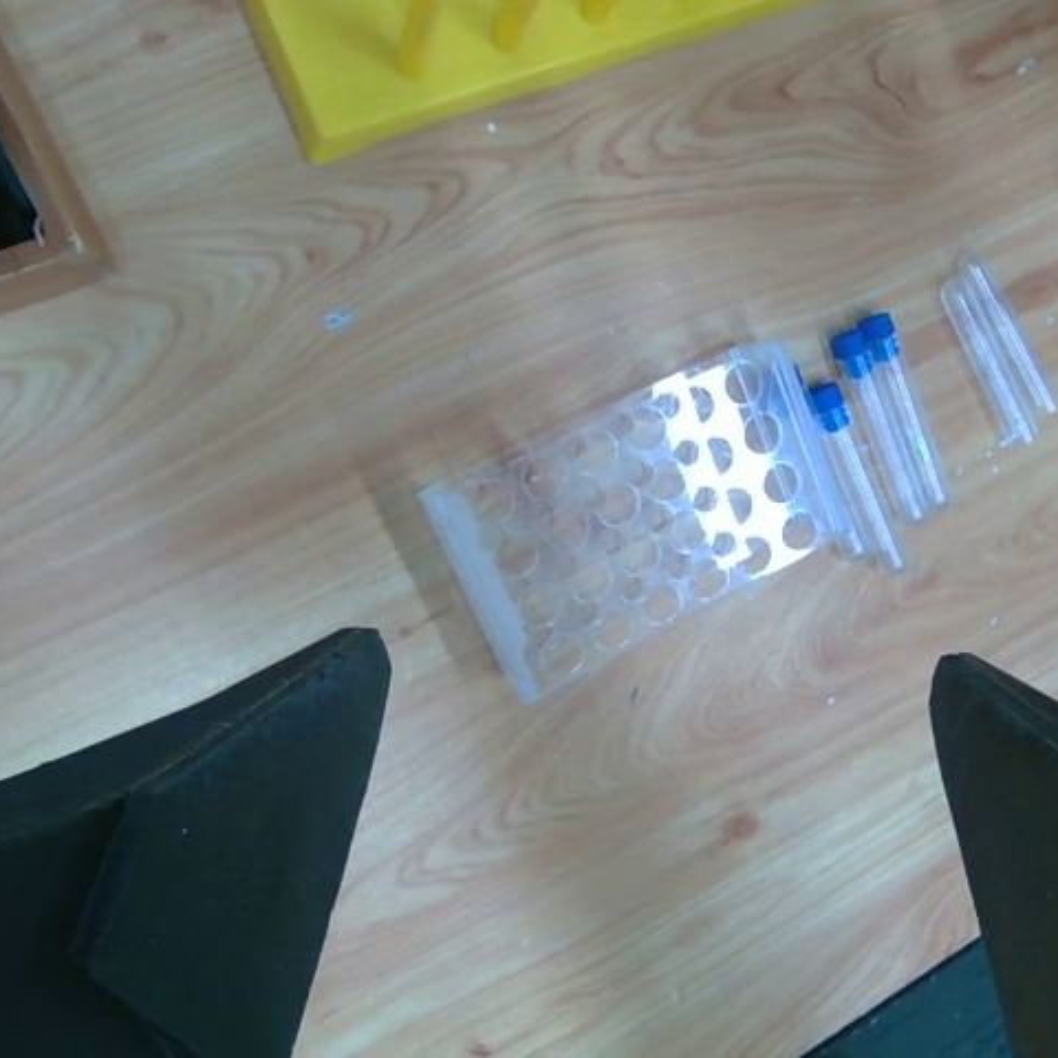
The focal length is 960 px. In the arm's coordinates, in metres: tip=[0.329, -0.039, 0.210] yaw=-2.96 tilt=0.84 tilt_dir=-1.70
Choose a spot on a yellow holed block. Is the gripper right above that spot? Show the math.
Yellow holed block: pixel (340, 54)
Where the gripper would land: (493, 550)
Gap right in the image ≈ -0.045 m
Gap up in the image ≈ 0.152 m
Image right, in the arm's axes = (cos(yaw), sin(yaw)) = (cos(-2.96), sin(-2.96)) = (-0.984, -0.181)
Image up, in the arm's axes = (-sin(yaw), cos(yaw)) = (0.181, -0.984)
Move = gap right × image right + gap up × image up = -0.045 × (-0.984, -0.181) + 0.152 × (0.181, -0.984) = (0.072, -0.141) m
New position = tip + move = (0.329, -0.039) + (0.072, -0.141) = (0.401, -0.180) m
Distance to move = √(0.072² + (-0.141)²) = 0.158 m
Lined up (within 0.02 m)? 0.158 ≥ 0.02, so no
